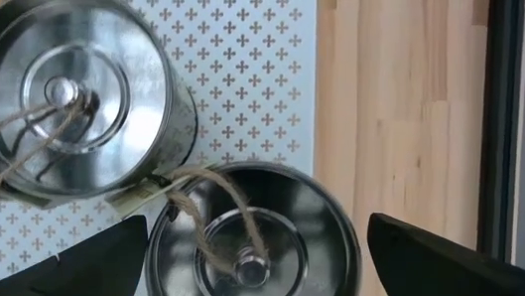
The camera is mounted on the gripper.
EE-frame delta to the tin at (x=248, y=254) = 0.004 m to the left, 0.008 m down, 0.004 m back
